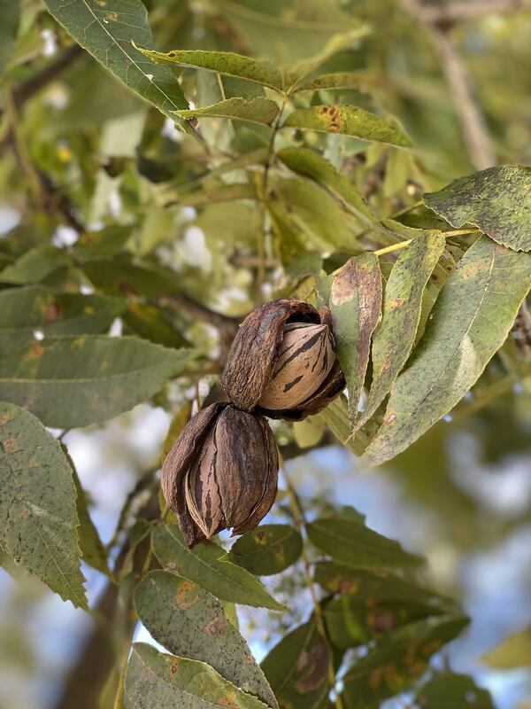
what length is the pecan cluster @ column 240, row 426
Reply in plain English. -> Best guess, 0.086 metres.
Let's figure out how wide the pecan nut @ column 220, row 472 is. Reply in plain English. -> 0.037 metres
Compute the depth of the pecan cluster @ column 240, row 426 in camera coordinates. Reply in plain English. -> Its depth is about 0.443 metres.
